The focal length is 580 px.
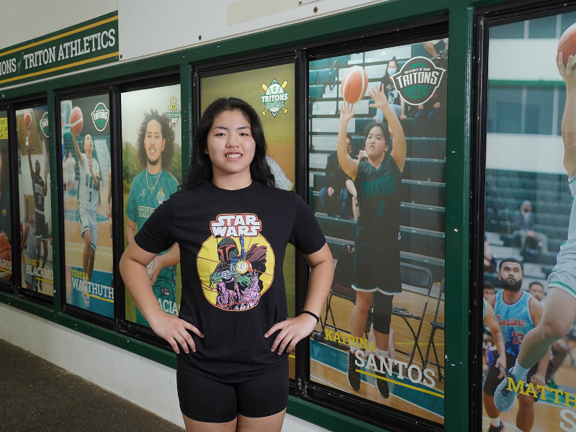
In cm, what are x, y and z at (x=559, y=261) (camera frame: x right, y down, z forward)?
(92, 15, 198)

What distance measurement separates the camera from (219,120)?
1789 mm

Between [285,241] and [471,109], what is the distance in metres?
0.88

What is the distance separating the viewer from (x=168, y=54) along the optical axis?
3.39m

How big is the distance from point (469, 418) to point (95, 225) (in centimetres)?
296

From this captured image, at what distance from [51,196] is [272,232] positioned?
134 inches

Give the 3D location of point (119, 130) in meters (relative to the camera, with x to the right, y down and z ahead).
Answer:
(-1.15, -0.58, 3.94)

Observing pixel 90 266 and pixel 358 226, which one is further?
pixel 90 266

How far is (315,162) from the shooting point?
9.05ft

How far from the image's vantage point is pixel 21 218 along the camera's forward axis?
5.10 meters

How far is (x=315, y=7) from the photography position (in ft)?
8.48

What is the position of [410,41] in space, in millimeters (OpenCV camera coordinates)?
(493, -701, 2338)

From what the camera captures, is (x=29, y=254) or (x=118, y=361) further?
(x=29, y=254)

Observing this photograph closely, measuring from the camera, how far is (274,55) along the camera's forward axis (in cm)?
285

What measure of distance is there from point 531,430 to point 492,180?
903 millimetres

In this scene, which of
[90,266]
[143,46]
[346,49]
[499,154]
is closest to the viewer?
[499,154]

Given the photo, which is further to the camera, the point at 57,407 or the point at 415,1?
the point at 57,407

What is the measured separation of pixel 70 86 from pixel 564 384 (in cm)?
377

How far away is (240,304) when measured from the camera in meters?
1.72

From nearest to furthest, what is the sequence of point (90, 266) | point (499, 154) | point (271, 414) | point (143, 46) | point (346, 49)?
point (271, 414) < point (499, 154) < point (346, 49) < point (143, 46) < point (90, 266)

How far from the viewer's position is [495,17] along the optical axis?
6.78 feet

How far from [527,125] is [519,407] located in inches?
39.8

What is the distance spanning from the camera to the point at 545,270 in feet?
6.62
